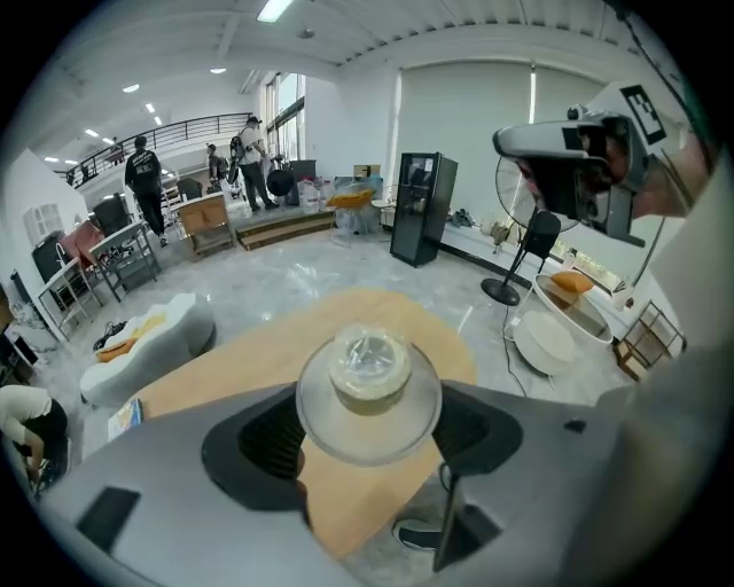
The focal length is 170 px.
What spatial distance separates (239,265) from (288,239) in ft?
2.827

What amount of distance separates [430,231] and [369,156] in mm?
1877

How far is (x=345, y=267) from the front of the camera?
5.644 ft

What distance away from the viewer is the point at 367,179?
2199mm

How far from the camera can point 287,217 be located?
2.576 metres

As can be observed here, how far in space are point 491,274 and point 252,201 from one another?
4251mm

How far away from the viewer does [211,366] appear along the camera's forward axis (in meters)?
0.331

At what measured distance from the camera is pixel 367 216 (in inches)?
98.31

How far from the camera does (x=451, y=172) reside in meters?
1.329

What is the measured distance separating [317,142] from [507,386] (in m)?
4.867

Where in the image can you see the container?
(369, 369)

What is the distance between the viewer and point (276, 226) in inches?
95.54

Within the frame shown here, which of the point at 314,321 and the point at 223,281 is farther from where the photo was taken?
the point at 223,281

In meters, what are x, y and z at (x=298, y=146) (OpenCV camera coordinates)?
(-1.926, -4.233, 3.886)

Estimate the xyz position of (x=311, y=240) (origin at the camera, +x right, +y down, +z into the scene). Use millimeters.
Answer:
(-774, -758, 2336)

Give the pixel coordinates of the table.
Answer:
[242, 357]

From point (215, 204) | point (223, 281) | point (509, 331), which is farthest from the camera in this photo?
point (215, 204)

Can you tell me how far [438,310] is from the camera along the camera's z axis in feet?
4.179

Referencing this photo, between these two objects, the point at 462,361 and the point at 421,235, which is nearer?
the point at 462,361
